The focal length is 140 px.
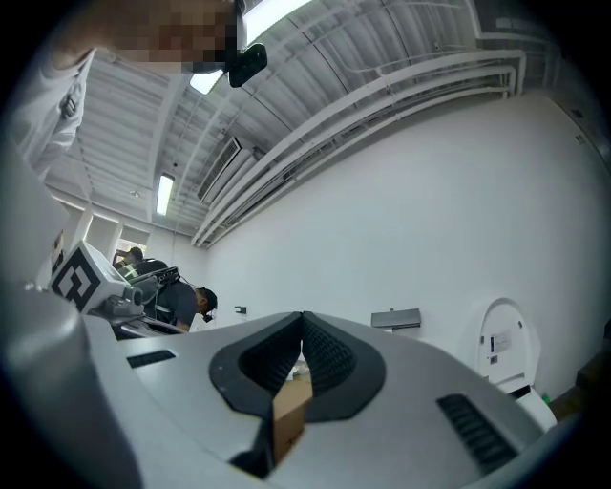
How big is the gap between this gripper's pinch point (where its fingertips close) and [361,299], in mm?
967

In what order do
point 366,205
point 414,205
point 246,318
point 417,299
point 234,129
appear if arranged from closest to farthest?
point 417,299 → point 414,205 → point 366,205 → point 234,129 → point 246,318

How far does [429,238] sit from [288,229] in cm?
128.6

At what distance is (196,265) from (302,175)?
3307mm

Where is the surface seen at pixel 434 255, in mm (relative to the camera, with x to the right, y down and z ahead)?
(778, 71, 703)

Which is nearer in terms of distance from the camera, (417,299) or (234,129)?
(417,299)

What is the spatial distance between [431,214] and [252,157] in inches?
69.04

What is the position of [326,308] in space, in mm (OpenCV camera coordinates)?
(155, 513, 1071)

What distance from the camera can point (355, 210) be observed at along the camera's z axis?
44.81 inches

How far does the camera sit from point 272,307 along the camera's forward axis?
144.7cm

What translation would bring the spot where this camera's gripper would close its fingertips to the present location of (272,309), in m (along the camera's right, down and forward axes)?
(-0.350, 0.651, 1.328)

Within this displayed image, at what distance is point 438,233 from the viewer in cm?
71.2

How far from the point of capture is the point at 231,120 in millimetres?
1163

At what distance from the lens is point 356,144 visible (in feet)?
4.268

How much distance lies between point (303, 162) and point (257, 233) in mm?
1130

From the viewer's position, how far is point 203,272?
3.092 meters

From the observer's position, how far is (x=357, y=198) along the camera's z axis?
115.2cm

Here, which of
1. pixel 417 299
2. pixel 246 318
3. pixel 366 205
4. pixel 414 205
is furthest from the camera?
pixel 246 318

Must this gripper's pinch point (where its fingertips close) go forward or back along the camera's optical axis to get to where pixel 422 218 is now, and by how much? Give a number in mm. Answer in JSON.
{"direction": "forward", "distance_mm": 690}

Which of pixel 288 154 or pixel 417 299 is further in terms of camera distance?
pixel 288 154

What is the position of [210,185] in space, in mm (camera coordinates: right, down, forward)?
(-1311, -795, 1692)

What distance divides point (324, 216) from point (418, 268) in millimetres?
882

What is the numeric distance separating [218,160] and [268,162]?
68.4 centimetres

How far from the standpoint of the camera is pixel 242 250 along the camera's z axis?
7.047 ft

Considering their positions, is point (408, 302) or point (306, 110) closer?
point (408, 302)

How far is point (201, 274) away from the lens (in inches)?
119.85

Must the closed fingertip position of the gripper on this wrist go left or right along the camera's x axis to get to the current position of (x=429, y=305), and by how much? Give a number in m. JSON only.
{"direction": "right", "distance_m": 0.722}
